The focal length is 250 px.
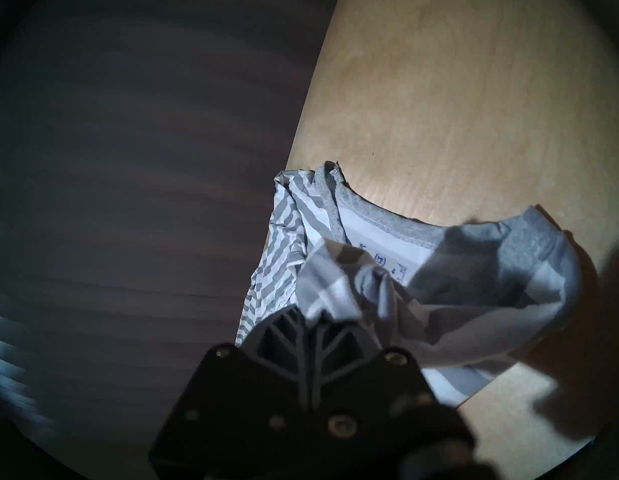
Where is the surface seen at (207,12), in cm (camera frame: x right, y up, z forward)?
(-30.9, 68.4, 60.1)

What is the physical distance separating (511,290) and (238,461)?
0.123 m

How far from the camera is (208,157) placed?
82.8 cm

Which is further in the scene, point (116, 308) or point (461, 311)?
point (116, 308)

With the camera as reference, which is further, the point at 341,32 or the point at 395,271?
the point at 341,32

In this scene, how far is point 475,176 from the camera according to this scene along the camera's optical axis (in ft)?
0.418

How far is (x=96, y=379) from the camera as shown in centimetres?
115.2

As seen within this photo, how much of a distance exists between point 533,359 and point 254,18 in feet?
3.175

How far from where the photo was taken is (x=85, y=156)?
68.3 cm

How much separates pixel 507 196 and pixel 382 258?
0.308 feet

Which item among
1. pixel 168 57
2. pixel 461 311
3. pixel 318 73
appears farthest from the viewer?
pixel 168 57

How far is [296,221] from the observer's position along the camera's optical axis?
32.6cm

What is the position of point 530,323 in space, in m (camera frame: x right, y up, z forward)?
(0.093, -0.036, 0.088)

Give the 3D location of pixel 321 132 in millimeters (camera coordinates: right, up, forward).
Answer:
(15, 141, 314)

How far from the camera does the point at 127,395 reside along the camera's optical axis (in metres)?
1.286

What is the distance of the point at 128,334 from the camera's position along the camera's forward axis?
1.079 metres

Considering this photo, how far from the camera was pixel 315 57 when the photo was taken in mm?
769

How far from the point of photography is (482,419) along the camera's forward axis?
10.0 cm

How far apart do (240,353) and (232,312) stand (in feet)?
4.075

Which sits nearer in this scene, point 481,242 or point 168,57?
point 481,242

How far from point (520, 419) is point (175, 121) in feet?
3.149

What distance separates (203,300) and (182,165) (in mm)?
630

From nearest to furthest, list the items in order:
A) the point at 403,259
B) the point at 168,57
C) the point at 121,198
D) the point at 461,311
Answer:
the point at 461,311 → the point at 403,259 → the point at 168,57 → the point at 121,198
